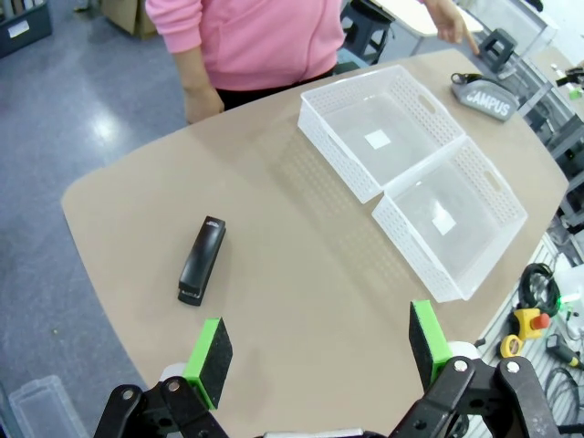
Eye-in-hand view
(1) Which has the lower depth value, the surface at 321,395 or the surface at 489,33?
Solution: the surface at 321,395
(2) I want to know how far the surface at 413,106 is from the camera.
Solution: 668 mm
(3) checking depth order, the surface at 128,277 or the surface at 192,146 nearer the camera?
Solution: the surface at 128,277
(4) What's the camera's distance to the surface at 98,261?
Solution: 415 mm
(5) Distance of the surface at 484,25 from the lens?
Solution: 2984 mm
